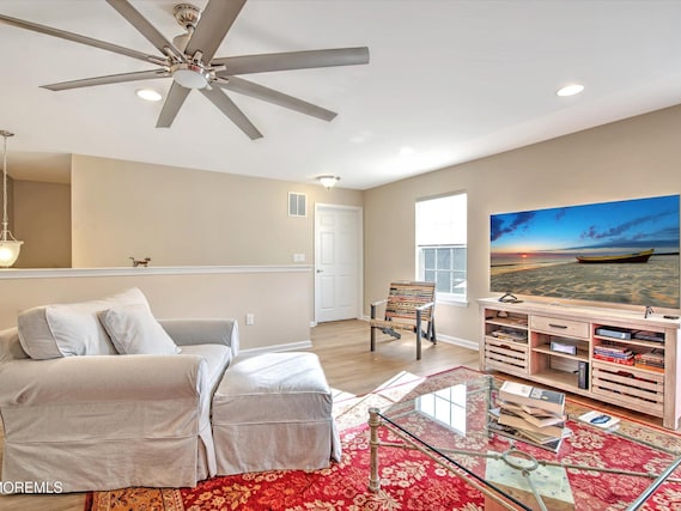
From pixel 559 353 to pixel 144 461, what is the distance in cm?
311

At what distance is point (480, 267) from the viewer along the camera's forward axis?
13.6 ft

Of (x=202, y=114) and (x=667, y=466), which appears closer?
(x=667, y=466)

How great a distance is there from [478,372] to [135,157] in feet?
14.7

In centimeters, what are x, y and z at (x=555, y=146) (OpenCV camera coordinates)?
(214, -109, 348)

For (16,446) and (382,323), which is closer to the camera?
(16,446)

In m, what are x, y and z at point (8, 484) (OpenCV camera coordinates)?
(-1.64, 1.13, 1.60)

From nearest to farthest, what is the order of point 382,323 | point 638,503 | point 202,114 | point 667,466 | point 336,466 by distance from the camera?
point 638,503, point 667,466, point 336,466, point 202,114, point 382,323

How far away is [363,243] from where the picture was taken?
6111 millimetres

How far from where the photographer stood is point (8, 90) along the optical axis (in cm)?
226

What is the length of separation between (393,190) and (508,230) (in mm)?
2090

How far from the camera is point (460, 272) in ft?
14.8

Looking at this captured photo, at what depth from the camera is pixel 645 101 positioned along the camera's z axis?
2.68m

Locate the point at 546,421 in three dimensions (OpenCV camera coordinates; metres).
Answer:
(0.94, 0.76, 1.60)

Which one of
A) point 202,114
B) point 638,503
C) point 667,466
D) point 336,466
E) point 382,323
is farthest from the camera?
point 382,323

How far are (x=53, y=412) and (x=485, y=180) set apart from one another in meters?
4.36

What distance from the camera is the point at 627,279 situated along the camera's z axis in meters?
2.93

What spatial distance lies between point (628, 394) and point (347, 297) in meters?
4.05

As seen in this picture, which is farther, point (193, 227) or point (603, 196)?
point (193, 227)

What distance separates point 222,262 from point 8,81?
2.93 m

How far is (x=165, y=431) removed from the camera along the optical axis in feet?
5.48

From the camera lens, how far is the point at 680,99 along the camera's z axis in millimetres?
2679

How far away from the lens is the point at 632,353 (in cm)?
264
